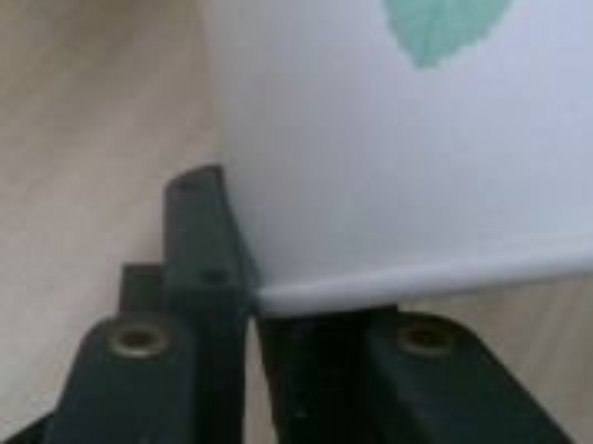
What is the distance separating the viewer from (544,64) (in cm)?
7.2

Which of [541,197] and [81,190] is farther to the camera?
[81,190]

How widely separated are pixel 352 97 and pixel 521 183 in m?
0.02

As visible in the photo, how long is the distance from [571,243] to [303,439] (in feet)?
0.12

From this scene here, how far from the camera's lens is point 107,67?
0.18 metres

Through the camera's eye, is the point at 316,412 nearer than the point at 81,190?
Yes

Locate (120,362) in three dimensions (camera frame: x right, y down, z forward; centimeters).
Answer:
(-1.7, 1.3, 6.7)

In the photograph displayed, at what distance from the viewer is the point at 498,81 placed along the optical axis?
2.87 inches

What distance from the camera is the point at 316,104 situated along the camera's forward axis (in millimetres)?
80

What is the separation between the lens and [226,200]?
0.10 meters

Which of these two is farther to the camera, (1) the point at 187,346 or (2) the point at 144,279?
(2) the point at 144,279

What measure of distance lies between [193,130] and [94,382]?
0.404ft

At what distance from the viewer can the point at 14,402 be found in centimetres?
13.7

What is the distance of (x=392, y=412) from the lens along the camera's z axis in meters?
0.07

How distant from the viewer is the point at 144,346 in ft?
0.23

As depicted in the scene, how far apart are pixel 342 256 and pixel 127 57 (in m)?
0.13

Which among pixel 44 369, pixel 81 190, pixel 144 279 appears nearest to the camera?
pixel 144 279

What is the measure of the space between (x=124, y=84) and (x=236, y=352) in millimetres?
120

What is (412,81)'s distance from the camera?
0.07 meters

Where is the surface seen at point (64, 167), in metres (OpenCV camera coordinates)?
(-0.055, -0.013, 0.164)

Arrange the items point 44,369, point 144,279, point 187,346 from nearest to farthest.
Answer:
1. point 187,346
2. point 144,279
3. point 44,369

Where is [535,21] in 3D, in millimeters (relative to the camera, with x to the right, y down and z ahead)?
(22, -19, 73)
